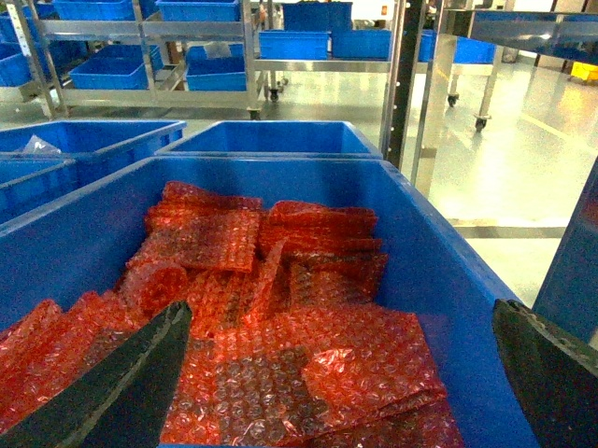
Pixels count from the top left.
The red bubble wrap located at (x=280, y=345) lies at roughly 0.272 metres from the camera.
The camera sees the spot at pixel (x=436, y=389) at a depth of 0.240 metres.
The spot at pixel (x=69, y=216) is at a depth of 0.344 metres.
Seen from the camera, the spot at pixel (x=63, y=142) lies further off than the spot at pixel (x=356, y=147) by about 0.230 metres.
